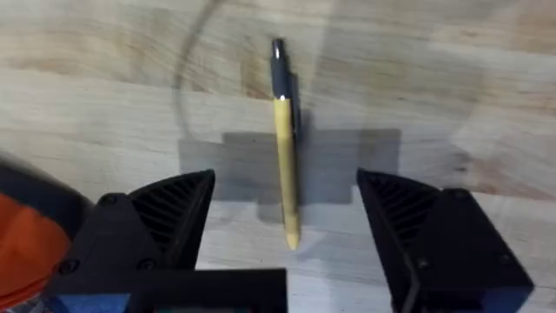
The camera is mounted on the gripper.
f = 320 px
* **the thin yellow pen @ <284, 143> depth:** 20.0 centimetres
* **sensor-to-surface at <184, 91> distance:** 20.1 centimetres
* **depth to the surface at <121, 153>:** 22.1 centimetres
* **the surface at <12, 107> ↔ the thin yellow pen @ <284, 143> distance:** 18.5 centimetres
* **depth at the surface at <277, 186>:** 22.1 centimetres
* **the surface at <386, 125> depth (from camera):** 20.0 centimetres
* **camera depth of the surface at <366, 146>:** 20.6 centimetres
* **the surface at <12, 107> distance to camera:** 21.4 centimetres
